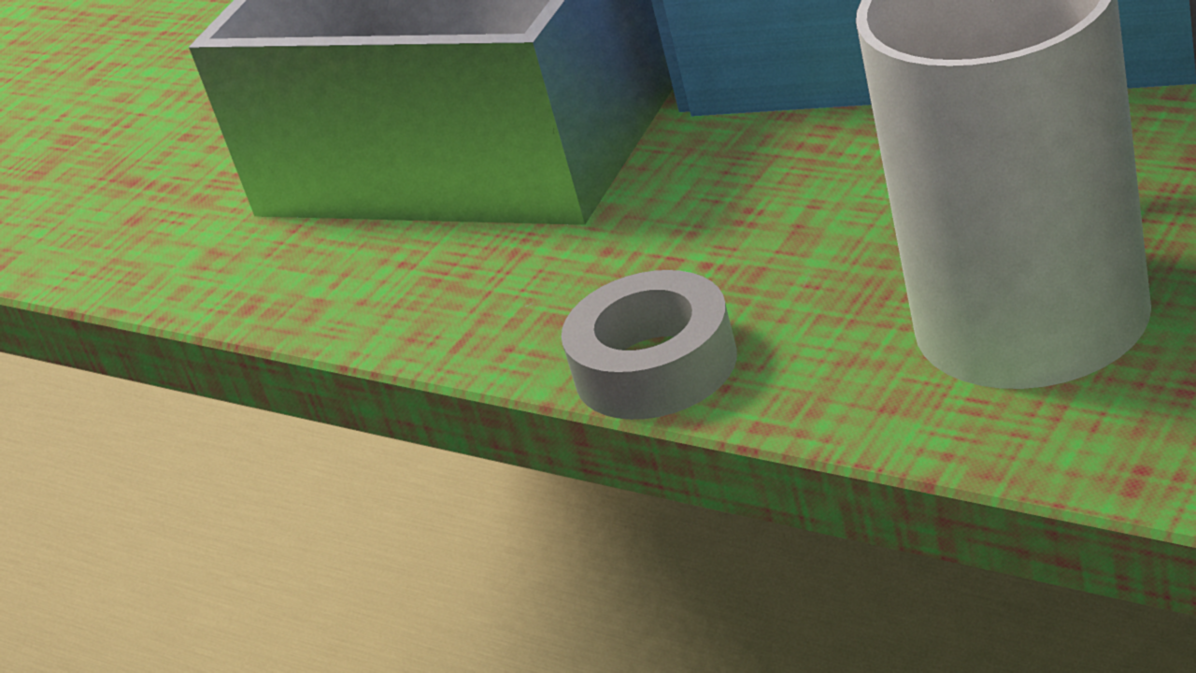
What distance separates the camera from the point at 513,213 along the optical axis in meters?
0.79

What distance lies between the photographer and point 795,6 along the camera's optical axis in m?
0.79

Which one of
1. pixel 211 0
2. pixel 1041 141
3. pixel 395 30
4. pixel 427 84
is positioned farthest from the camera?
pixel 211 0

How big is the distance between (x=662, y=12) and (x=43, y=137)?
0.978 ft

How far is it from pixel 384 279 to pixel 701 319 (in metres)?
0.15

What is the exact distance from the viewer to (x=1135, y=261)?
2.112 feet

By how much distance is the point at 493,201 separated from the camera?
79.1 centimetres

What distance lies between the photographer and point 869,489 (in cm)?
63.8

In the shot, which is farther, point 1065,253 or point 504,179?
point 504,179

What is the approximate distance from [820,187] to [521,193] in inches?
4.22

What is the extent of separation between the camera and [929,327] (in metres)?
0.66

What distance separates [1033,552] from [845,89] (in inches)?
9.45

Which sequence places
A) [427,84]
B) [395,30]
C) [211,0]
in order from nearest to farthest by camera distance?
[427,84] → [395,30] → [211,0]

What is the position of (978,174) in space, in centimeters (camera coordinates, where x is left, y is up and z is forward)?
(-10.6, 4.5, 60.8)

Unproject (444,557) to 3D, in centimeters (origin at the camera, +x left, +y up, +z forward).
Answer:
(12.4, -17.8, 175.7)

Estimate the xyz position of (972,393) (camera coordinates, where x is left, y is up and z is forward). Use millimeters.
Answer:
(-112, -17, 654)

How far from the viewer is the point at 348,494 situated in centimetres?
185.3

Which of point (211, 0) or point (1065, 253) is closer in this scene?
point (1065, 253)

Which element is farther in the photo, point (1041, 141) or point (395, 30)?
point (395, 30)

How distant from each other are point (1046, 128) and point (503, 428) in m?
0.21

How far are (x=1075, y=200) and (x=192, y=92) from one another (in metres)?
0.46

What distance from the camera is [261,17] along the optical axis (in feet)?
2.73

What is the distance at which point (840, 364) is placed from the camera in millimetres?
681
